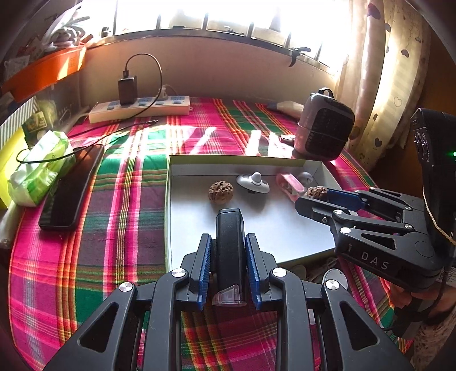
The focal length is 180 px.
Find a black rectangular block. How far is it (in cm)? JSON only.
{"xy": [228, 243], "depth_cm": 11.1}
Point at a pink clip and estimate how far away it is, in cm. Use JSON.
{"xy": [289, 183], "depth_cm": 22.7}
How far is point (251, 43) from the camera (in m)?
0.391
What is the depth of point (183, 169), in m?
0.223
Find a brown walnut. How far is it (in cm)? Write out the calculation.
Position in the image: (221, 192)
Edges: (208, 192), (232, 192)
Apparent size = 232 - 208 = 24 px
Real size ≈ 2.8 cm
Depth = focal length · real size / apparent size = 180 · 2.8 / 24 = 21.0 cm
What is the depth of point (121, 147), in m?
0.254
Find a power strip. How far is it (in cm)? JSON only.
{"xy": [140, 108], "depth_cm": 32.2}
